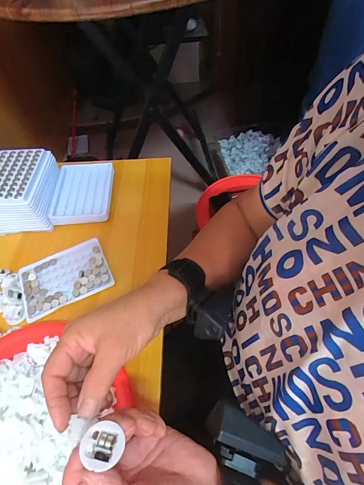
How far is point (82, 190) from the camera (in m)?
0.494
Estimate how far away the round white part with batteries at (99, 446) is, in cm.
21.7
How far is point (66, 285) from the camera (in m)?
0.420
